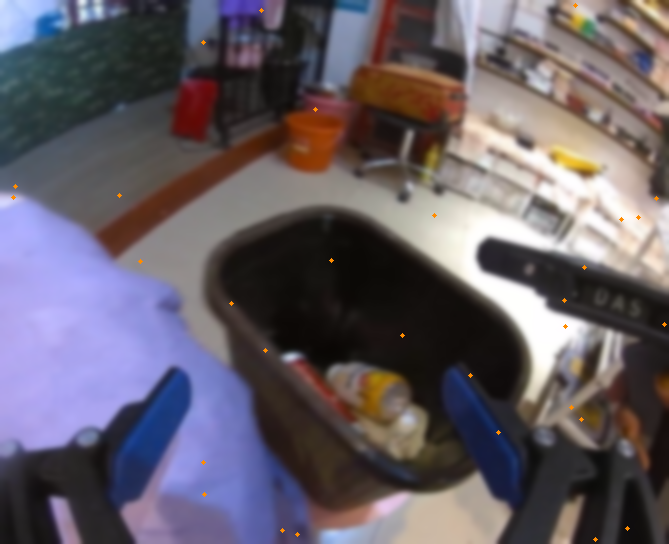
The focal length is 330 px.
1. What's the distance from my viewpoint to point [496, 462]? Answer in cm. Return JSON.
{"result_cm": 6.7}
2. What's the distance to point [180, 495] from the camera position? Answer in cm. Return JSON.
{"result_cm": 12.3}
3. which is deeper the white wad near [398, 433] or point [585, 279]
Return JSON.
{"result": "white wad near [398, 433]"}
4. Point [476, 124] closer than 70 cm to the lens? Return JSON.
{"result": false}
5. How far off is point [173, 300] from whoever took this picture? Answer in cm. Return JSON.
{"result_cm": 24.6}
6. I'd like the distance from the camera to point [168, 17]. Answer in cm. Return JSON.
{"result_cm": 186.2}
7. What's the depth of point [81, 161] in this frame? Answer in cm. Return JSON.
{"result_cm": 130.7}
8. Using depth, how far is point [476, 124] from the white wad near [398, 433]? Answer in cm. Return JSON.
{"result_cm": 183.4}
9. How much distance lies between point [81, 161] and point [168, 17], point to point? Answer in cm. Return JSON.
{"result_cm": 162.5}
